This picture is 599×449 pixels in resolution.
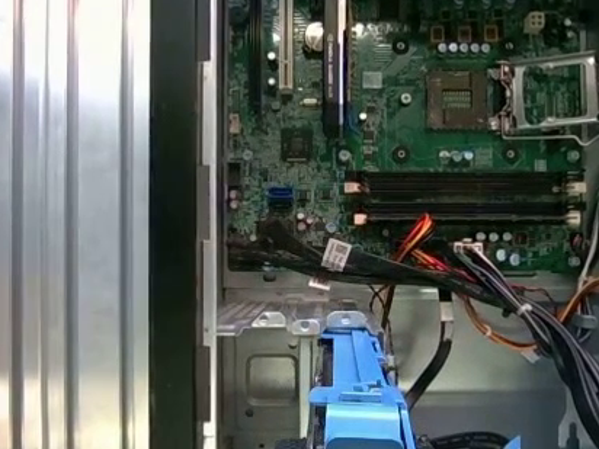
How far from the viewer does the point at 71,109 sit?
418mm

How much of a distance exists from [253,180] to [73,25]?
0.175 meters

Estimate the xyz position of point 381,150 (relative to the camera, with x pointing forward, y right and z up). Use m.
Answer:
(0.394, 0.056, 0.050)

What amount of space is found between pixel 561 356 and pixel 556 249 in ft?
0.318

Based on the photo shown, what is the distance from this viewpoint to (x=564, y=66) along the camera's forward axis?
38.2cm

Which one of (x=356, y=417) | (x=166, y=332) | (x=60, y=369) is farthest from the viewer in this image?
(x=60, y=369)

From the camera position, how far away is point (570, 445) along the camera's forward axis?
0.342 m

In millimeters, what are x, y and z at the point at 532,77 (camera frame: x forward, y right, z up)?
(389, 160, 100)

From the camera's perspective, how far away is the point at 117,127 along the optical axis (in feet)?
1.369

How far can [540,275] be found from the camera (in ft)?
1.278

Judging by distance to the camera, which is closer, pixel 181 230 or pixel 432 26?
pixel 181 230

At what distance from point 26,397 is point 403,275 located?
0.286 meters

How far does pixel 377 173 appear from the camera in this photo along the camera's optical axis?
38.6 centimetres

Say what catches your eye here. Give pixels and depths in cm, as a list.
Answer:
- silver cage (272, 372): 40.4 cm
- caddy (359, 438): 12.1 cm

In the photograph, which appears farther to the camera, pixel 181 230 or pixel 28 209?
pixel 28 209

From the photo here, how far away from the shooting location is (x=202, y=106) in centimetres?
24.4

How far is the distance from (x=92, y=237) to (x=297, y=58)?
191 mm

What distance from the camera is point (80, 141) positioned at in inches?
16.44
